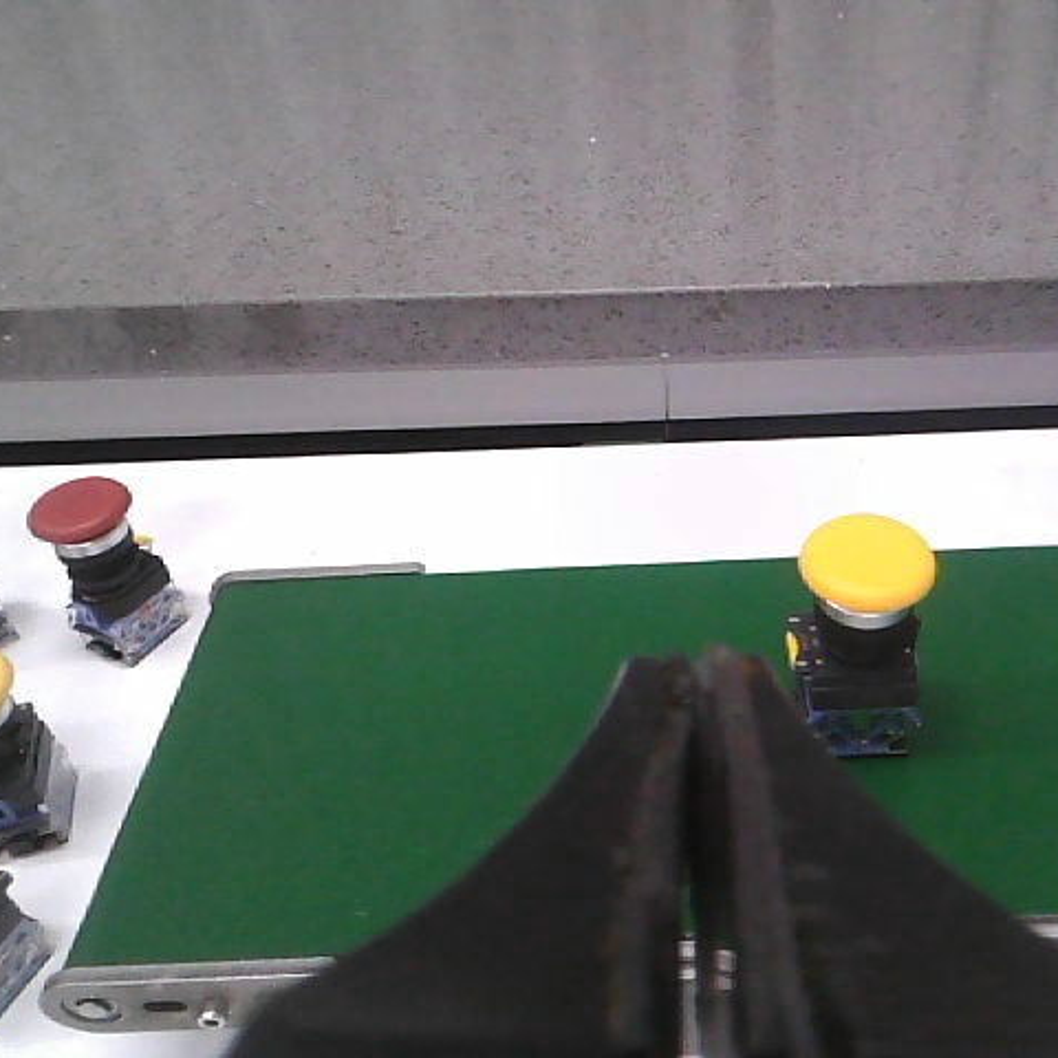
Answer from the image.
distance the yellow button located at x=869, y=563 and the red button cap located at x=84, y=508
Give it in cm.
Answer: 31.7
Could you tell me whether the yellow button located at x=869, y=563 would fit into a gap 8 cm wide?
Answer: Yes
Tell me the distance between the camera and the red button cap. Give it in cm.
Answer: 43.4
